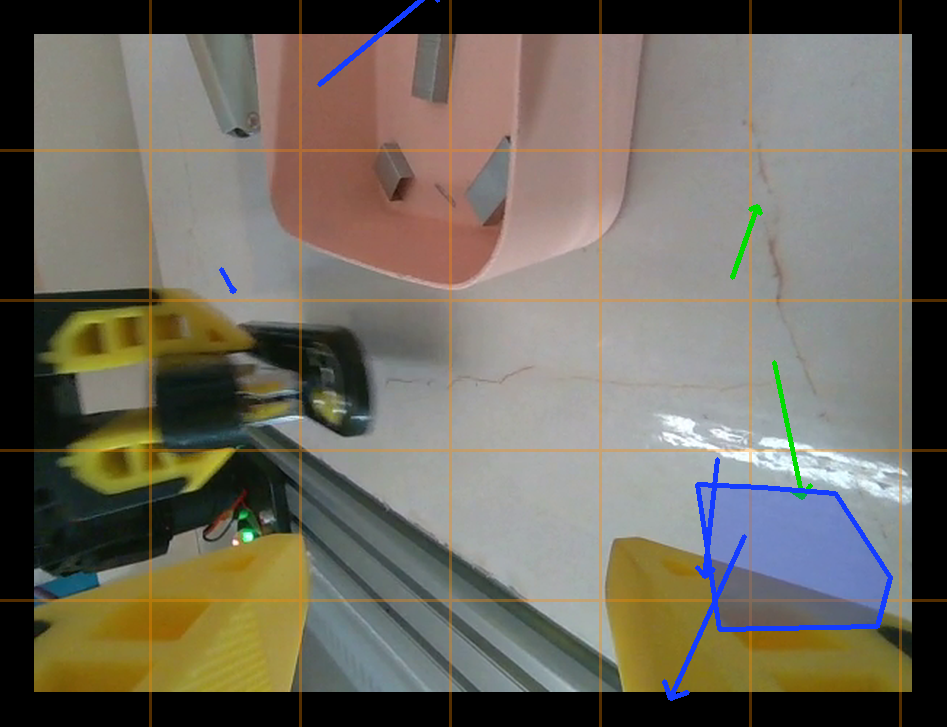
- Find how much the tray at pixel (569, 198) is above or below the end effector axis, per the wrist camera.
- up by 4.8 centimeters
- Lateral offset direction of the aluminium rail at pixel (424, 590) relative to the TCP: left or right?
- left
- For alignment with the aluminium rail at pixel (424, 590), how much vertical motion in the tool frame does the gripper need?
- down by 14.7 centimeters
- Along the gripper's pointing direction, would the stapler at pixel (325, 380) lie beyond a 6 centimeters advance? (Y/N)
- Y
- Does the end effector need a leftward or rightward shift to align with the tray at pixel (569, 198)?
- right
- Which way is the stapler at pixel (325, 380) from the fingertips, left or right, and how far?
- left by 4.3 centimeters
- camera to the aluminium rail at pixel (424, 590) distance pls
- 26.9 centimeters
